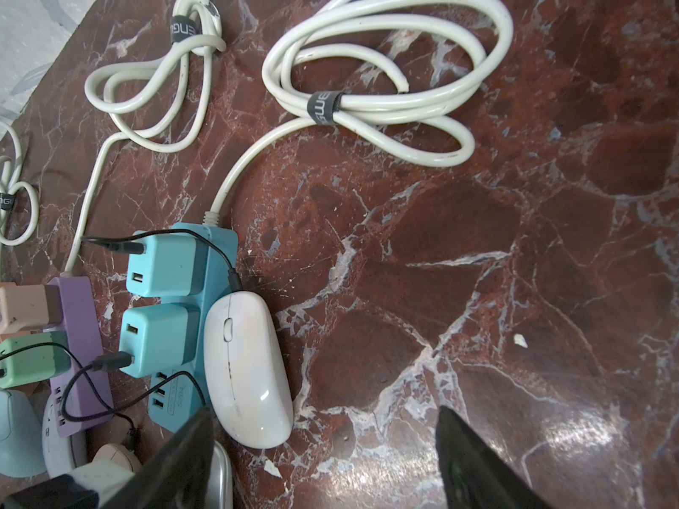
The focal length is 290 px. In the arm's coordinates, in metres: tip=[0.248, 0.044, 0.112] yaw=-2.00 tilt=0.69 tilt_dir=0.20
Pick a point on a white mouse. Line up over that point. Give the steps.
White mouse: pixel (245, 372)
Going straight down, the gripper lands at: (395, 350)
Gap right in the picture: about -0.096 m
Gap up in the picture: about -0.016 m
Picture right, in the arm's axes = (cos(yaw), sin(yaw)) = (cos(-2.00), sin(-2.00)) = (-0.416, -0.909)
Picture up, in the arm's axes = (-sin(yaw), cos(yaw)) = (0.909, -0.416)
Move = gap right * picture right + gap up * picture up = -0.096 * (-0.416, -0.909) + (-0.016) * (0.909, -0.416) = (0.025, 0.094) m
Goal = tip + move = (0.248, 0.044) + (0.025, 0.094) = (0.273, 0.138) m
Distance to move = sqrt(0.025^2 + 0.094^2) = 0.097 m
Lined up before the move (within 0.02 m)? 0.097 >= 0.02, so no
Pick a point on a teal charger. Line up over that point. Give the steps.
Teal charger: pixel (160, 329)
Going straight down, the gripper lands at: (395, 350)
Gap right in the picture: about -0.147 m
Gap up in the picture: about 0.011 m
Picture right, in the arm's axes = (cos(yaw), sin(yaw)) = (cos(-2.00), sin(-2.00)) = (-0.416, -0.909)
Picture up, in the arm's axes = (-sin(yaw), cos(yaw)) = (0.909, -0.416)
Move = gap right * picture right + gap up * picture up = -0.147 * (-0.416, -0.909) + 0.011 * (0.909, -0.416) = (0.071, 0.129) m
Goal = tip + move = (0.248, 0.044) + (0.071, 0.129) = (0.319, 0.173) m
Distance to move = sqrt(0.071^2 + 0.129^2) = 0.147 m
Lined up before the move (within 0.02 m)? 0.147 >= 0.02, so no
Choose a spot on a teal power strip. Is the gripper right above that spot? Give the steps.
Teal power strip: pixel (175, 404)
Going straight down, the gripper lands at: (395, 350)
Gap right in the picture: about -0.172 m
Gap up in the picture: about -0.051 m
Picture right, in the arm's axes = (cos(yaw), sin(yaw)) = (cos(-2.00), sin(-2.00)) = (-0.416, -0.909)
Picture up, in the arm's axes = (-sin(yaw), cos(yaw)) = (0.909, -0.416)
Move = gap right * picture right + gap up * picture up = -0.172 * (-0.416, -0.909) + (-0.051) * (0.909, -0.416) = (0.025, 0.178) m
Goal = tip + move = (0.248, 0.044) + (0.025, 0.178) = (0.273, 0.222) m
Distance to move = sqrt(0.025^2 + 0.178^2) = 0.180 m
Lined up (within 0.02 m)? 0.180 >= 0.02, so no
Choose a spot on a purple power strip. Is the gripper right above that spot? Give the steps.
Purple power strip: pixel (81, 327)
Going straight down, the gripper lands at: (395, 350)
Gap right in the picture: about -0.343 m
Gap up in the picture: about -0.007 m (measured in the arm's xy plane; from this camera angle, the point appears above the landing spot)
Picture right, in the arm's axes = (cos(yaw), sin(yaw)) = (cos(-2.00), sin(-2.00)) = (-0.416, -0.909)
Picture up, in the arm's axes = (-sin(yaw), cos(yaw)) = (0.909, -0.416)
Move = gap right * picture right + gap up * picture up = -0.343 * (-0.416, -0.909) + (-0.007) * (0.909, -0.416) = (0.136, 0.315) m
Goal = tip + move = (0.248, 0.044) + (0.136, 0.315) = (0.384, 0.359) m
Distance to move = sqrt(0.136^2 + 0.315^2) = 0.343 m
Lined up (within 0.02 m)? 0.343 >= 0.02, so no
